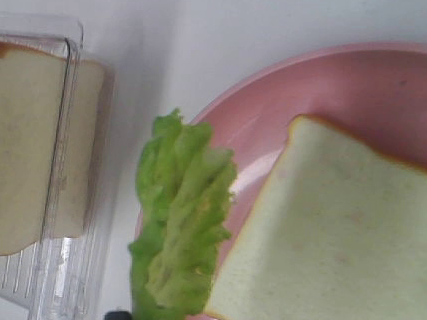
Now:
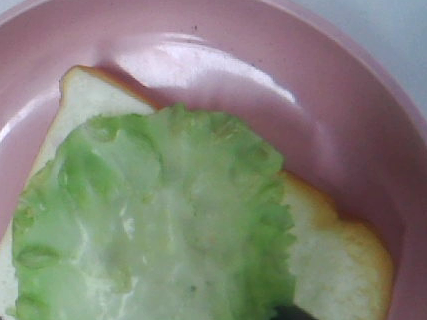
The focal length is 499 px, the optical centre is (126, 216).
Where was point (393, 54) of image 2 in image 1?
out of view
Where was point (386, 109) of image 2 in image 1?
out of view
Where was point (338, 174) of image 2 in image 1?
out of view
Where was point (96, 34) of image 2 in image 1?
[315, 89]
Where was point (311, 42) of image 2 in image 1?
out of view
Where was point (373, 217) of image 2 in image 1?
out of view
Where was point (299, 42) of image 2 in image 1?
out of view
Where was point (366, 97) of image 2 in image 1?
out of view
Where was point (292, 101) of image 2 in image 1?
out of view
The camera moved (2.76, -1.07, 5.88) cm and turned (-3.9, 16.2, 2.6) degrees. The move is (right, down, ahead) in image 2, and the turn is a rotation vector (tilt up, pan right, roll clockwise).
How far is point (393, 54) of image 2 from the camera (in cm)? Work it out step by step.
Same point in image 1: out of view, so can't triangulate
Estimated depth ≈ 17.2 cm
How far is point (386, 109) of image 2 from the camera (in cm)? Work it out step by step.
Same point in image 1: out of view, so can't triangulate
Estimated depth ≈ 15.1 cm
